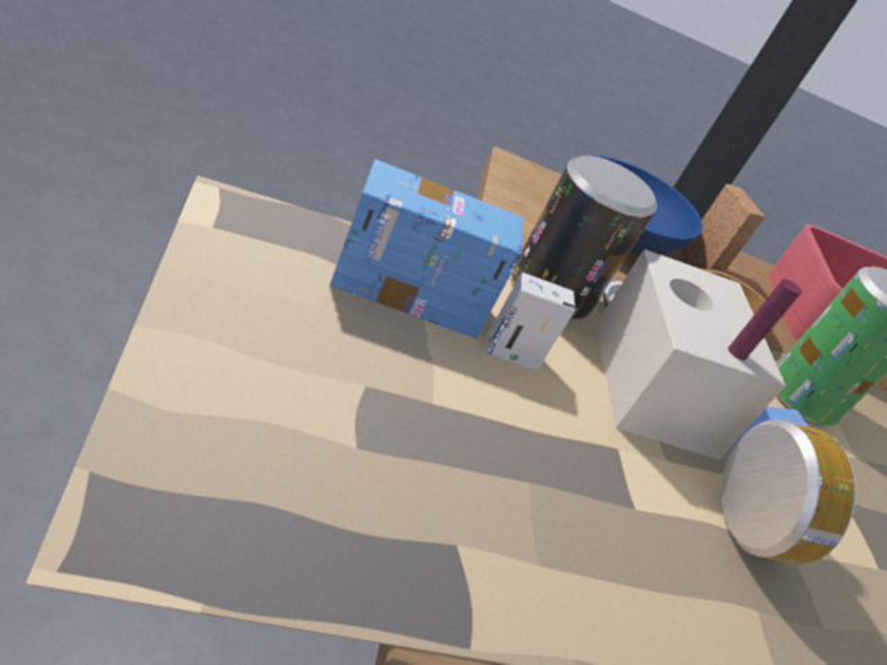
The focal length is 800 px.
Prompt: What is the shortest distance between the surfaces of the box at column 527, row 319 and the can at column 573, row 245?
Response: roughly 49 mm

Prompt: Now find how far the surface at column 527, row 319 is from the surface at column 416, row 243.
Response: roughly 91 mm

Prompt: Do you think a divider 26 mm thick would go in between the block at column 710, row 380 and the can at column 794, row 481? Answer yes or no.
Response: no

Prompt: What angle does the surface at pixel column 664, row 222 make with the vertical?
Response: roughly 43 deg

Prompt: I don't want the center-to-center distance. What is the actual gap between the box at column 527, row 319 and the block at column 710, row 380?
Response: roughly 56 mm

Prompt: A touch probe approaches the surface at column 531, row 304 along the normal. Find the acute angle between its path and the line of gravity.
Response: roughly 89 deg

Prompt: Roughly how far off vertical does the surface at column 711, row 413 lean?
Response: roughly 0 deg

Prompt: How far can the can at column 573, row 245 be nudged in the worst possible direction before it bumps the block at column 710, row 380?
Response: roughly 8 mm

